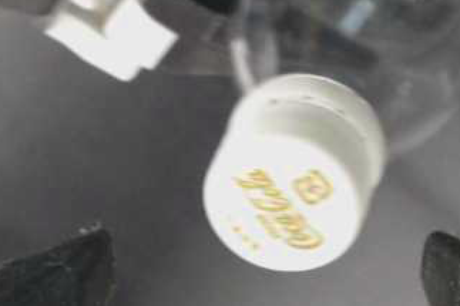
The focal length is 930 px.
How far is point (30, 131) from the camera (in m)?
0.448
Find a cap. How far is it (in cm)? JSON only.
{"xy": [295, 174], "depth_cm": 17.1}
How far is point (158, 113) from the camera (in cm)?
41.8
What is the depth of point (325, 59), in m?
0.217
